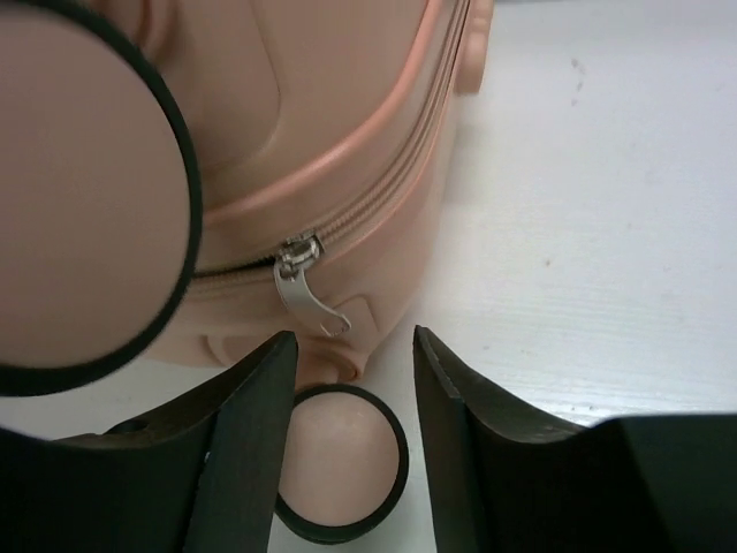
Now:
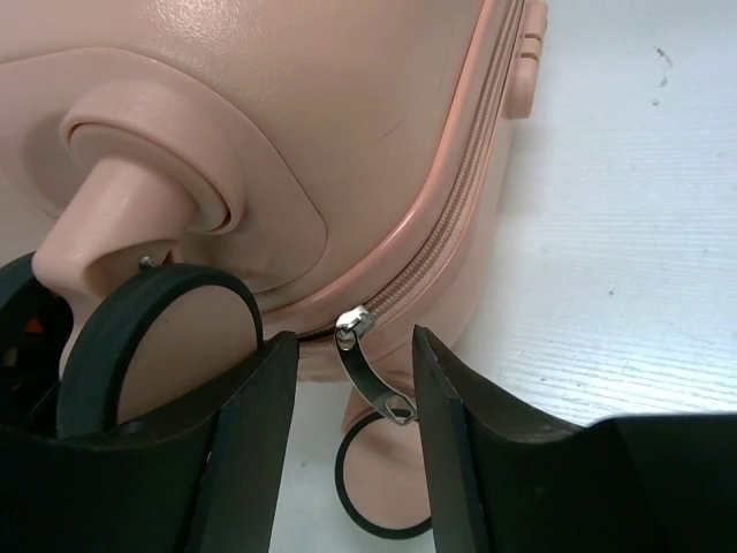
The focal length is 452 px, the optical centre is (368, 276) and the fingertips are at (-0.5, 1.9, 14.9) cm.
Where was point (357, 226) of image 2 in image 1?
[319, 104]
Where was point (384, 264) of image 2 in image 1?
[342, 175]
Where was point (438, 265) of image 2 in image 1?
[396, 198]
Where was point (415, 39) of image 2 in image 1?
out of view
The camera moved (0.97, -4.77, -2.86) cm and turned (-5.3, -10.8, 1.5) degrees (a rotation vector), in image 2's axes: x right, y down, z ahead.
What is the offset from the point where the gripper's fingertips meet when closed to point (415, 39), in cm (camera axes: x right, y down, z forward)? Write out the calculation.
In image 1: out of view, so can't triangulate
Depth by eye ≈ 14.6 cm
Right of the camera = (x − centre x) × depth ÷ focal length = (415 − 368) × 14.6 ÷ 452 = 1.5 cm
Down from the camera = (y − centre y) × depth ÷ focal length = (39 − 276) × 14.6 ÷ 452 = -7.7 cm
From the fingertips = (right, down, depth) − fingertips = (1.5, -7.7, 14.6) − (-0.5, 1.9, 14.9) = (2.0, -9.6, -0.3) cm
Between the fingers? no
